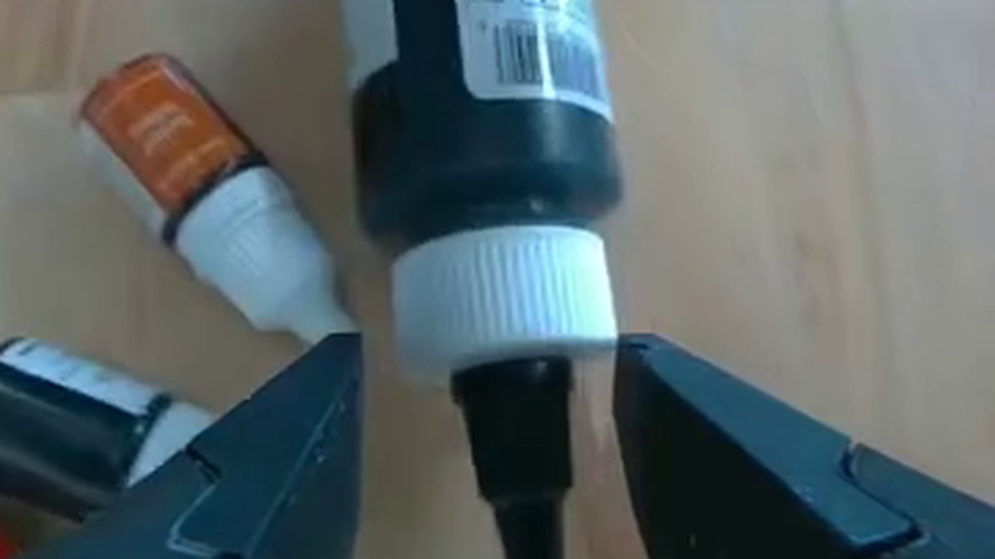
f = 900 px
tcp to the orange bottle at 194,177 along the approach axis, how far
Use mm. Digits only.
17
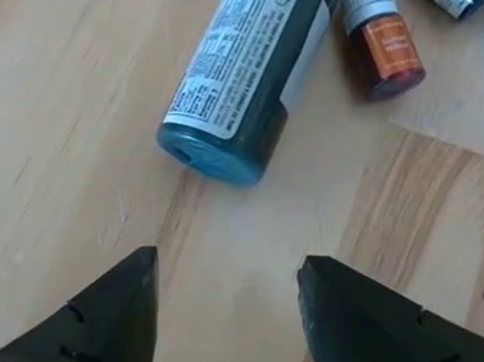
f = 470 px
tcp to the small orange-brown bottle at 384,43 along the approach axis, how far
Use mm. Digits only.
70
